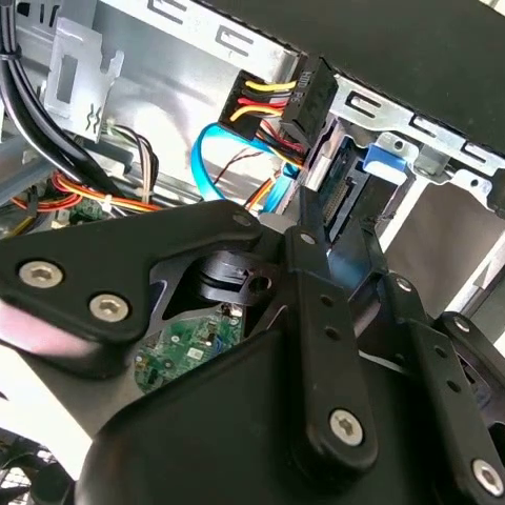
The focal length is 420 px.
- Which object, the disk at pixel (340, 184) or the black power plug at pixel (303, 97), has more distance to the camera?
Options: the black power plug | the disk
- the disk
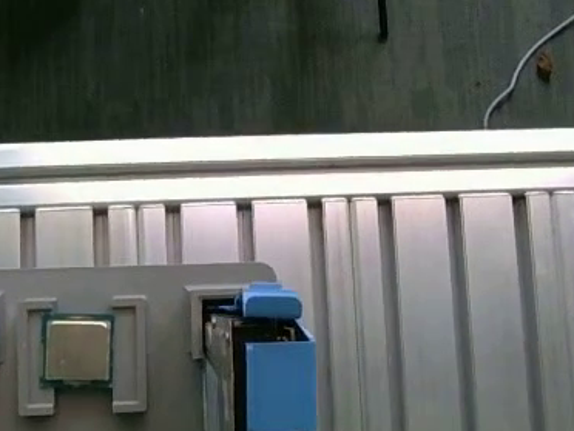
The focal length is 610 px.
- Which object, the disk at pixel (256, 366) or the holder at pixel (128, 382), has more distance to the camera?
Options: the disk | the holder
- the holder
